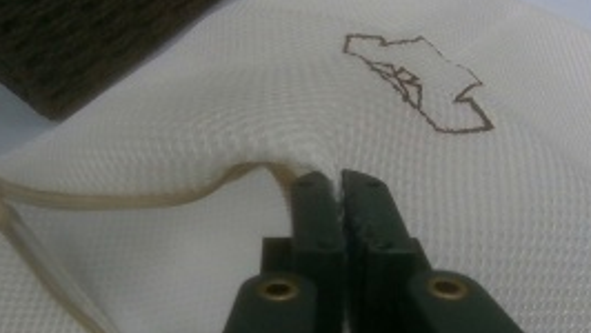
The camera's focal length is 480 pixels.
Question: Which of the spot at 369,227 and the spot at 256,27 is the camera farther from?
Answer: the spot at 256,27

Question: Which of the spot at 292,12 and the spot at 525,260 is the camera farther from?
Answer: the spot at 292,12

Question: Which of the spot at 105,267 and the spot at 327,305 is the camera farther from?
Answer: the spot at 105,267

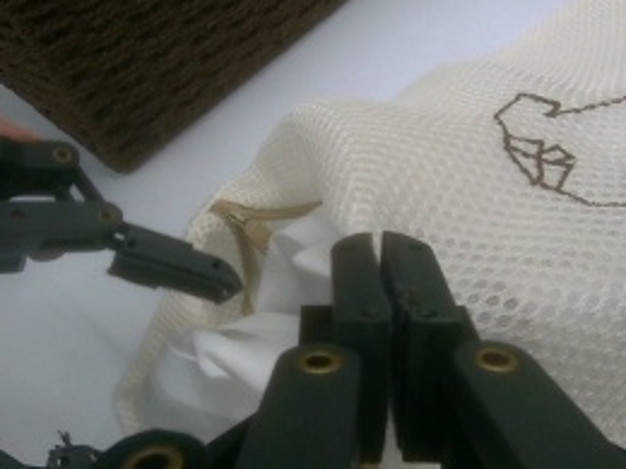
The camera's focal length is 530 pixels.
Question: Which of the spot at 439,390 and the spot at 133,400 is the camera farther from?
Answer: the spot at 133,400

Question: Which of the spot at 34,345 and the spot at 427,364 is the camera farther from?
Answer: the spot at 34,345

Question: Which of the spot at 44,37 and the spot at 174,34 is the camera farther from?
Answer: the spot at 174,34

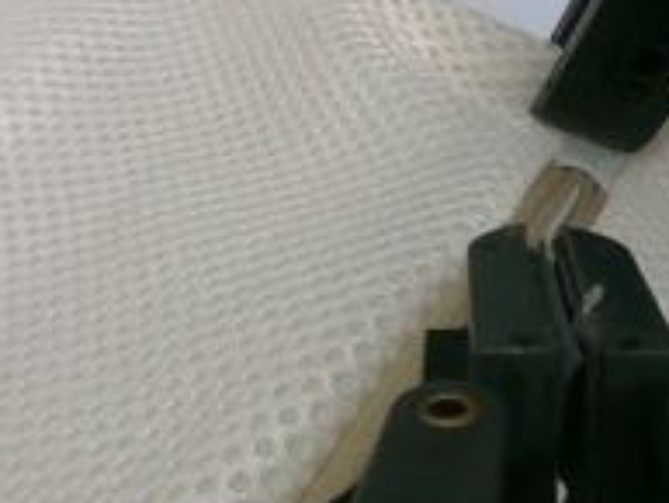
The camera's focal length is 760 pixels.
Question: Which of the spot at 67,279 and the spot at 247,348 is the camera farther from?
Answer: the spot at 67,279

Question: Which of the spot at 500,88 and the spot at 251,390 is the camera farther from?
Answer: the spot at 500,88

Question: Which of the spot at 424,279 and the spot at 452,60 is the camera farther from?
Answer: the spot at 452,60

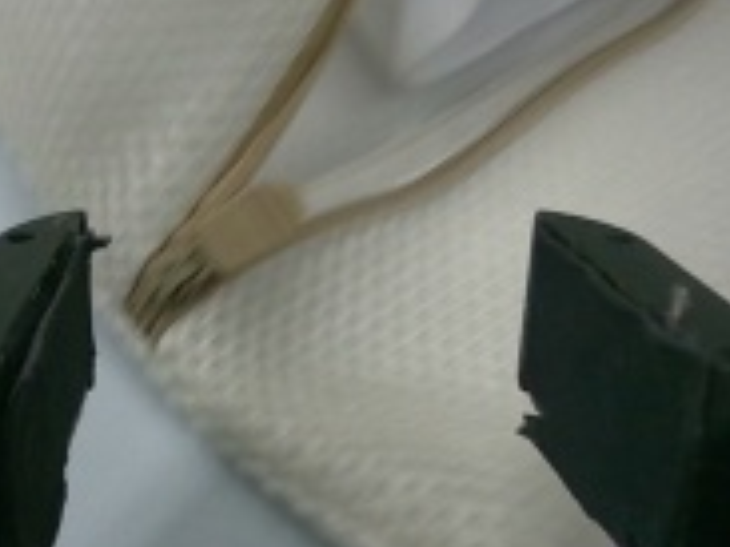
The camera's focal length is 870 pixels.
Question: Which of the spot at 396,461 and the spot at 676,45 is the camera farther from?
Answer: the spot at 676,45

